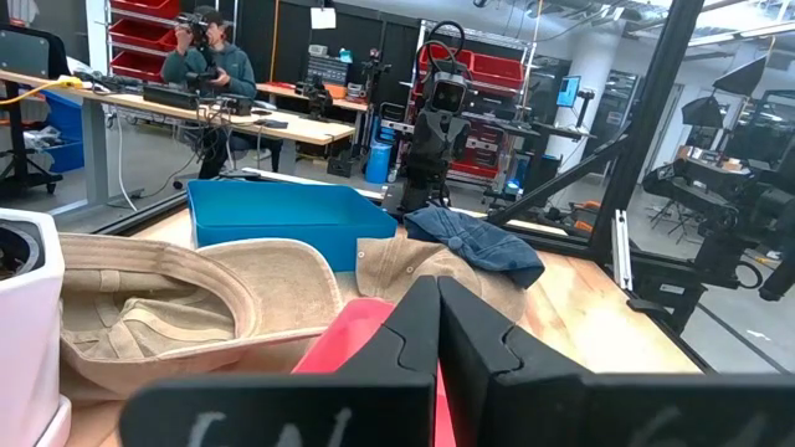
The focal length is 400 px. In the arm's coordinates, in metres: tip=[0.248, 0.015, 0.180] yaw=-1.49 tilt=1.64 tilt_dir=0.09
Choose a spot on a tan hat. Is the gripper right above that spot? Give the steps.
Tan hat: pixel (395, 260)
Where the gripper would land: below the image
Error right in the image ≈ 0.009 m
Error up in the image ≈ 0.369 m
Image right, in the arm's axes = (cos(yaw), sin(yaw)) = (cos(-1.49), sin(-1.49)) = (0.081, -0.997)
Image up, in the arm's axes = (-sin(yaw), cos(yaw)) = (0.997, 0.081)
Move = error right × image right + error up × image up = 0.009 × (0.081, -0.997) + 0.369 × (0.997, 0.081) = (0.369, 0.021) m
Target = tip + move = (0.248, 0.015) + (0.369, 0.021) = (0.617, 0.036) m
Length of the move = √(0.369² + 0.021²) = 0.370 m
Lined up (within 0.02 m)? 0.370 ≥ 0.02, so no
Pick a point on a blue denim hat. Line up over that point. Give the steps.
Blue denim hat: pixel (481, 242)
Where the gripper would land: below the image
Error right in the image ≈ 0.120 m
Error up in the image ≈ 0.421 m
Image right, in the arm's axes = (cos(yaw), sin(yaw)) = (cos(-1.49), sin(-1.49)) = (0.081, -0.997)
Image up, in the arm's axes = (-sin(yaw), cos(yaw)) = (0.997, 0.081)
Move = error right × image right + error up × image up = 0.120 × (0.081, -0.997) + 0.421 × (0.997, 0.081) = (0.429, -0.086) m
Target = tip + move = (0.248, 0.015) + (0.429, -0.086) = (0.677, -0.071) m
Length of the move = √(0.429² + (-0.086)²) = 0.438 m
Lined up before moving (within 0.02 m)? 0.438 ≥ 0.02, so no
